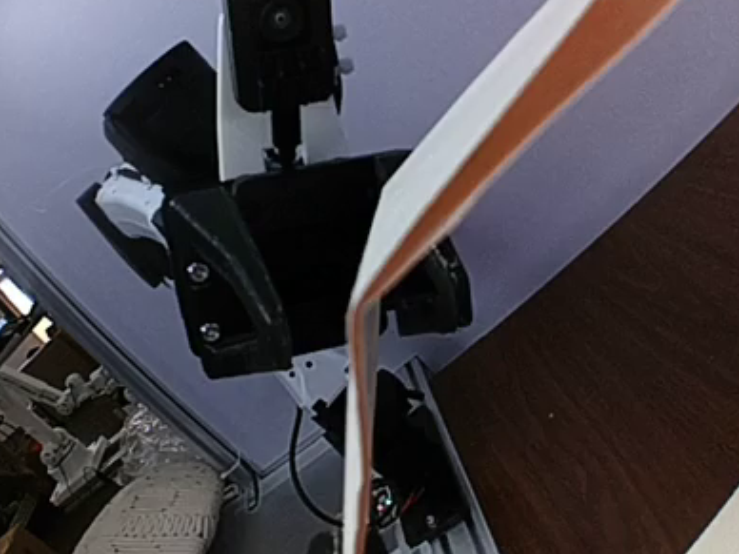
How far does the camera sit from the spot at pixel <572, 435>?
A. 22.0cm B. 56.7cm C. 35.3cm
B.
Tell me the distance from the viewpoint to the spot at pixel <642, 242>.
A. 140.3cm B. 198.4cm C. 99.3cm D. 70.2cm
D.
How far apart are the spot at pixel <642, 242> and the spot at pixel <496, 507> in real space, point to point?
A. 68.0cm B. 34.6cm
B.
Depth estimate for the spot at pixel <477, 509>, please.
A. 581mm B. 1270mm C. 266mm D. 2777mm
A.
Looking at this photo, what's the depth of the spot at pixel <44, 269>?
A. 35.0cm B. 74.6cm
B.
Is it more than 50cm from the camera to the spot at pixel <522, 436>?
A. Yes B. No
A.
